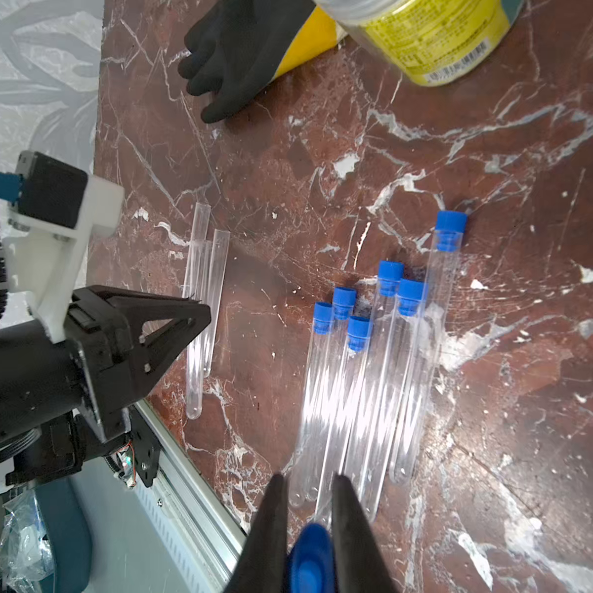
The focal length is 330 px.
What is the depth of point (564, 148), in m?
0.158
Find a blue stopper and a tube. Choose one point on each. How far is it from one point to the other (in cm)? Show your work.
Blue stopper: at (323, 310), depth ≈ 24.2 cm
Tube: at (451, 221), depth ≈ 18.0 cm
Gap across the image ≈ 8.1 cm
Depth gap = 24.2 - 18.0 = 6.2 cm
Total distance = √(gap across the image² + depth gap²) = √(8.1² + 6.2²) = 10.2 cm
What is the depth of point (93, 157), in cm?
63.4
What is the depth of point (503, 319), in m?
0.178
